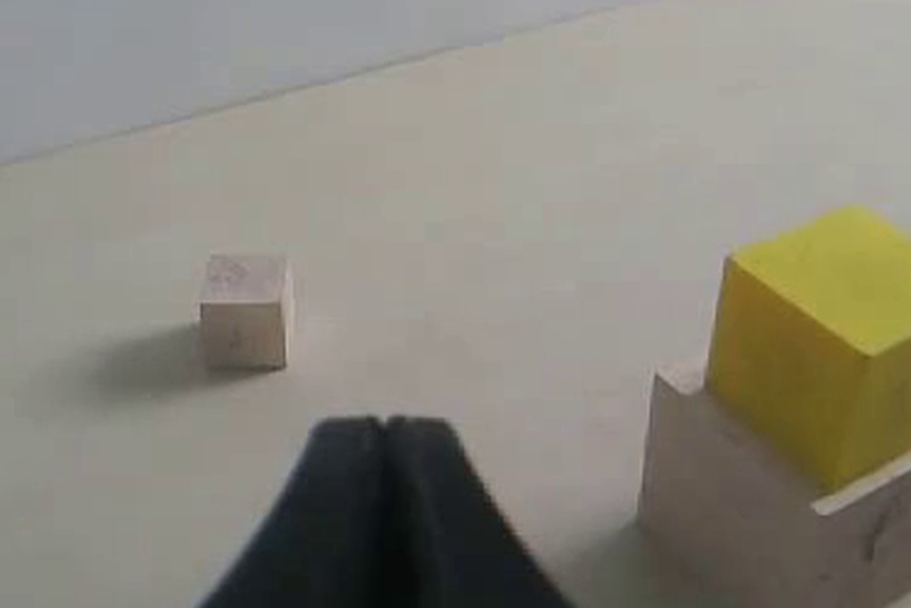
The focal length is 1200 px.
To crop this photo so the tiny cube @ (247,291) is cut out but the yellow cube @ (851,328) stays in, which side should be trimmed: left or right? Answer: Left
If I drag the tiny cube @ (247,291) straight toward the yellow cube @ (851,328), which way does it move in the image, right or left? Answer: Right
